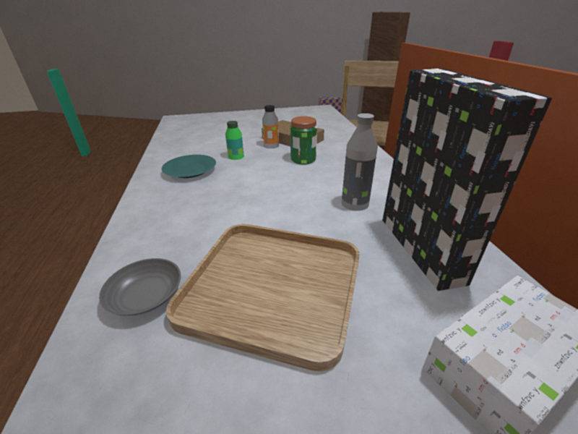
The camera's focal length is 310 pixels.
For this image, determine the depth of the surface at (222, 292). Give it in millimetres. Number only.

482

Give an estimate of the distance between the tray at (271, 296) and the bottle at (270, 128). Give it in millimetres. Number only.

608

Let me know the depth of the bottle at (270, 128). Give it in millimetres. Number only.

941

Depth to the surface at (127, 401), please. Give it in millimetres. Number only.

352

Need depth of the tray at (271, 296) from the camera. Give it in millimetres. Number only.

474

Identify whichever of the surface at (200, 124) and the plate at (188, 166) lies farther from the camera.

surface at (200, 124)

